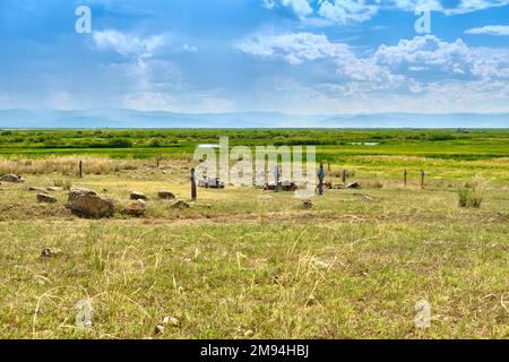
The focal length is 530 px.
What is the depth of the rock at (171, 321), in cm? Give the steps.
Endpoints: (162, 320), (179, 322)
Actual span ≈ 23.3 cm
Apparent span = √((179 − 162)² + (322 − 320)²) = 17 px
Distance = focal length × actual span ÷ apparent span = 530 × 23.3 ÷ 17 = 726.4 cm
